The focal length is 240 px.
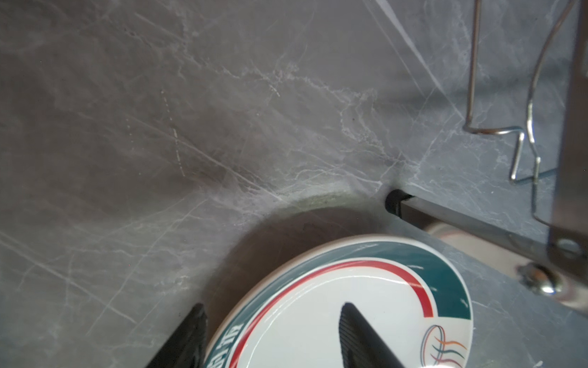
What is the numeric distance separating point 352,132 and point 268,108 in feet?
0.175

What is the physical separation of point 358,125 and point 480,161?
0.104 metres

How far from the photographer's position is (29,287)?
0.362 ft

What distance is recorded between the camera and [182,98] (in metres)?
0.113

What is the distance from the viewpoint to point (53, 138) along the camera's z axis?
0.328ft

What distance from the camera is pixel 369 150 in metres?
0.152

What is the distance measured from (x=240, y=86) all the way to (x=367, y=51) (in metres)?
0.074

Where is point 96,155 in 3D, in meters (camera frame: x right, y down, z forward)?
(-0.095, -0.013, 0.107)

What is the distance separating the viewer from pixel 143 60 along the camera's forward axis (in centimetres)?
10.4

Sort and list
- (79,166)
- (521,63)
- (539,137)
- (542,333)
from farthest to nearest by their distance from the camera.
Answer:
(542,333)
(539,137)
(521,63)
(79,166)

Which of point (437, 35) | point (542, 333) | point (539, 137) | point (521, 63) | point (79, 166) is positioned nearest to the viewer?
point (79, 166)

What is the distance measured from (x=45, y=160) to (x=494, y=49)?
0.261 m

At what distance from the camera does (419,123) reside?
0.159m

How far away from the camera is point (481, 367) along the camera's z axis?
249 millimetres

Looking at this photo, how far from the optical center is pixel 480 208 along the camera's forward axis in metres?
0.195

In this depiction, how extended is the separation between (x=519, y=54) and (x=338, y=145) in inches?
5.46

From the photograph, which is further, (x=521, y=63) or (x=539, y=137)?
(x=539, y=137)

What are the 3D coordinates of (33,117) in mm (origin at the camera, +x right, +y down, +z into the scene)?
(-116, -28, 96)

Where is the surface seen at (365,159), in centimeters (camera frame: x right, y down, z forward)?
(4.4, -1.4, 15.3)

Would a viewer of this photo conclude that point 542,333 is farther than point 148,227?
Yes

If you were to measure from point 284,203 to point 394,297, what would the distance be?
107mm

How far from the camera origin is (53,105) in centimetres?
9.7

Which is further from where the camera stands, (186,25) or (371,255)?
(371,255)
